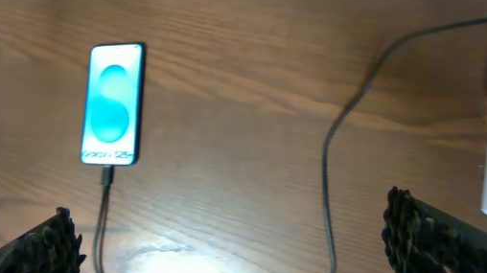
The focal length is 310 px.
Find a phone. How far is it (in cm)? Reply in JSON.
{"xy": [113, 105], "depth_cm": 39.6}
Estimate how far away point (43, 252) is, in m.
0.08
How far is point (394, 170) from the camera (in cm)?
33.7
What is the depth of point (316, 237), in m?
0.34
